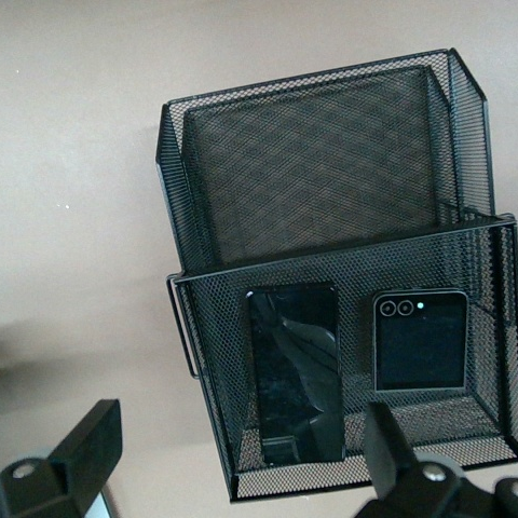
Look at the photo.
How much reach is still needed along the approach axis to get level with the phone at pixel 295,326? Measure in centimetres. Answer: The phone at pixel 295,326 is 15.8 centimetres ahead.
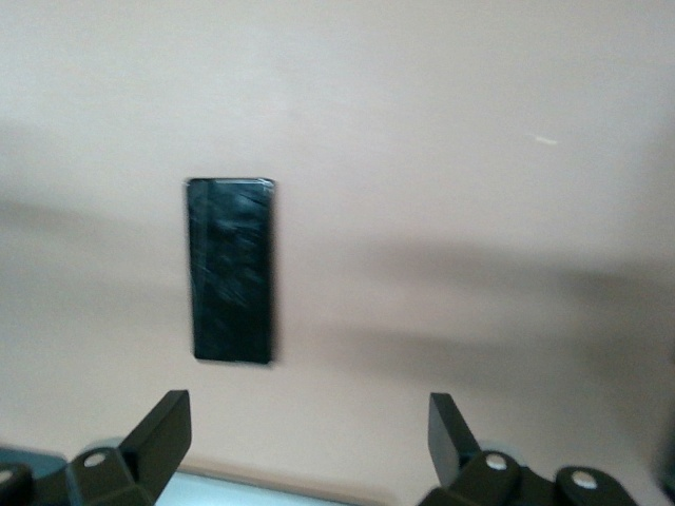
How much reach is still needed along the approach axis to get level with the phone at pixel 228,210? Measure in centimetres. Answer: The phone at pixel 228,210 is 17.7 centimetres ahead.
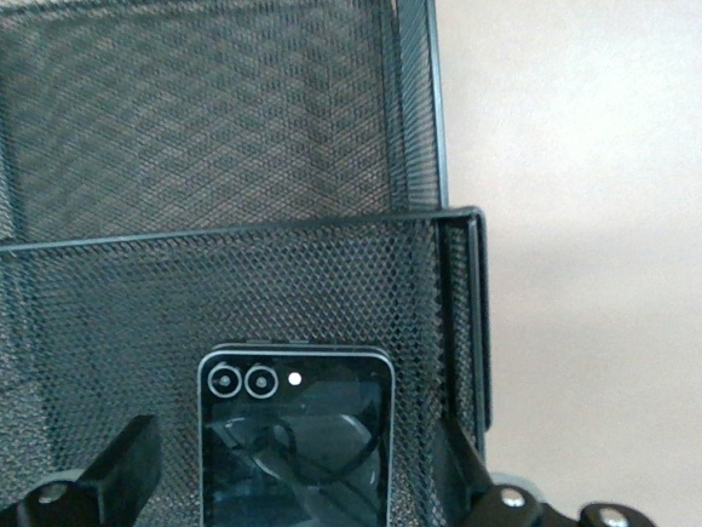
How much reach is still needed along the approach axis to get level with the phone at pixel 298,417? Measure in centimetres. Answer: The phone at pixel 298,417 is 0.7 centimetres ahead.
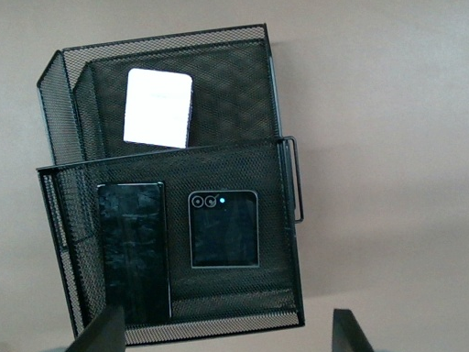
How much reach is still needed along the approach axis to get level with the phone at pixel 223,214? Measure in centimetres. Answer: The phone at pixel 223,214 is 20.3 centimetres ahead.
